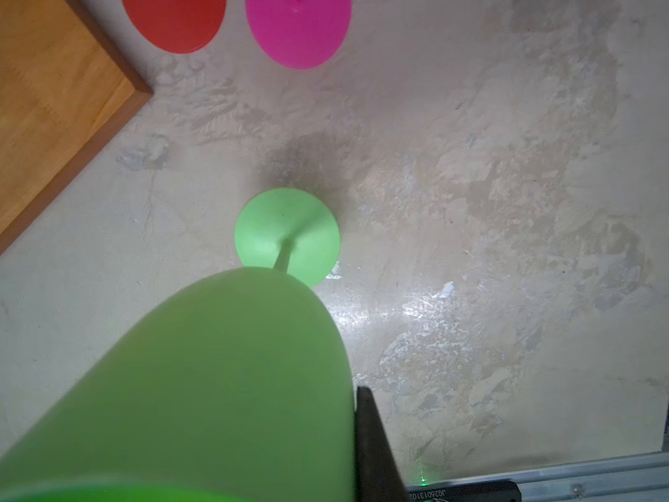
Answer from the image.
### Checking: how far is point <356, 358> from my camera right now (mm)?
Its depth is about 274mm.

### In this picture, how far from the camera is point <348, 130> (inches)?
It's roughly 9in from the lens.

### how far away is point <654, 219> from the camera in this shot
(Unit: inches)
Depth: 9in.

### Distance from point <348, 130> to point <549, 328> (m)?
Approximately 0.25m.

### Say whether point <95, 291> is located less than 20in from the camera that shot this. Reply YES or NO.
YES

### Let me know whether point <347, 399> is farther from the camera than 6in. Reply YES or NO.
NO

